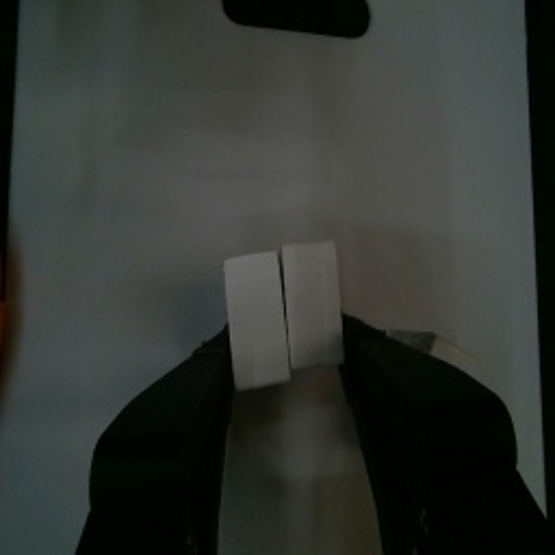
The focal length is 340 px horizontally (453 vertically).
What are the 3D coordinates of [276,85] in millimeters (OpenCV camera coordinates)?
(-1, -68, 158)

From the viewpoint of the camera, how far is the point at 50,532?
0.464 ft

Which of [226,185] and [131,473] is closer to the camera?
[131,473]

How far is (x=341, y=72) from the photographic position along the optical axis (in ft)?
0.533

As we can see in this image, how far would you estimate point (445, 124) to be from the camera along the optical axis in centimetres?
16.8

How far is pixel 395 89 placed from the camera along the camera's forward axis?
0.542ft

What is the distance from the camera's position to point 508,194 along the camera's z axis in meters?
0.172

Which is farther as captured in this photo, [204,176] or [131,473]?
[204,176]

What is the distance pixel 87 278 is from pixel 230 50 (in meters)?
0.100

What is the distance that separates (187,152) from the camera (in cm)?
15.2

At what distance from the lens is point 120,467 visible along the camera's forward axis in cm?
6.9

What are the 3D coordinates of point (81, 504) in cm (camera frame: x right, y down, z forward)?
(-8.4, 7.2, 14.4)

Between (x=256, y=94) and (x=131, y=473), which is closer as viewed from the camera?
(x=131, y=473)

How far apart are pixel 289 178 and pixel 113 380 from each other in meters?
0.102

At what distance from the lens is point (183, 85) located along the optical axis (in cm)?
15.3

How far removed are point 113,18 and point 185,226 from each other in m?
0.080

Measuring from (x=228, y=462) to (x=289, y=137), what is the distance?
0.377 ft

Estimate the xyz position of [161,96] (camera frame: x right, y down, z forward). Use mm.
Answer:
(-53, -62, 152)

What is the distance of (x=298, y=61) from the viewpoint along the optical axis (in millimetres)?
161

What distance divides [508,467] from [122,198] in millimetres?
152

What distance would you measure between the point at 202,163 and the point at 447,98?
0.123m
